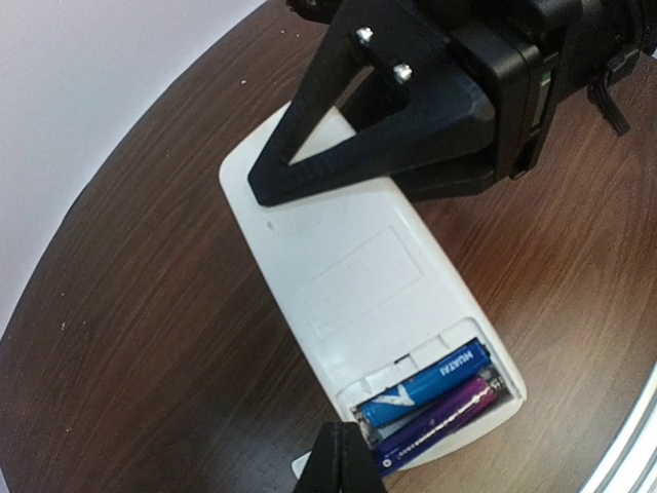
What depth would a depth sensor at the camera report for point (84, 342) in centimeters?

Approximately 34.0 centimetres

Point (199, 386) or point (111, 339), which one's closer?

Point (199, 386)

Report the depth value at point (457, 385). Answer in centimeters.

Approximately 9.1 centimetres

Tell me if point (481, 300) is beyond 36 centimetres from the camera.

Nope

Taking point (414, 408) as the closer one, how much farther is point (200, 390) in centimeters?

Approximately 18.3 centimetres

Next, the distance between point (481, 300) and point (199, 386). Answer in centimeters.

Approximately 24.8 centimetres

